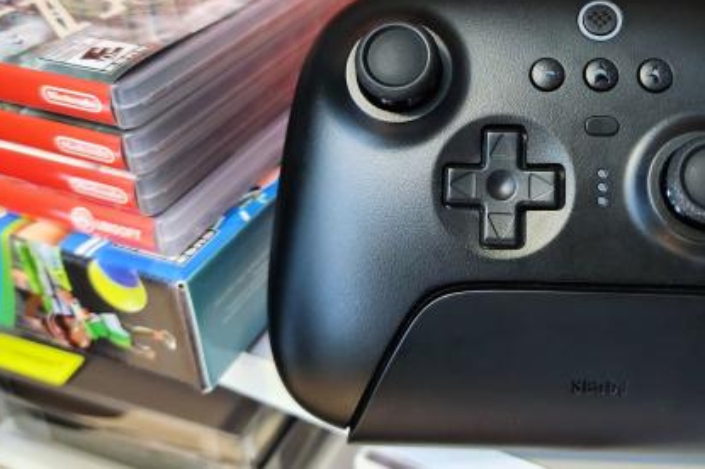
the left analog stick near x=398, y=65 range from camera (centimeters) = 27
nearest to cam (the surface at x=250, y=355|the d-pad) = d-pad
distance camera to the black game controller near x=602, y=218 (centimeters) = 27
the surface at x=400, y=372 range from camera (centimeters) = 27
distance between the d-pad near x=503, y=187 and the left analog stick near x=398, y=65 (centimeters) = 4
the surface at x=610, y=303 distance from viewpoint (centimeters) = 27
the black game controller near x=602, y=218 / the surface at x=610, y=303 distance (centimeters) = 2
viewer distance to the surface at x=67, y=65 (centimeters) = 30
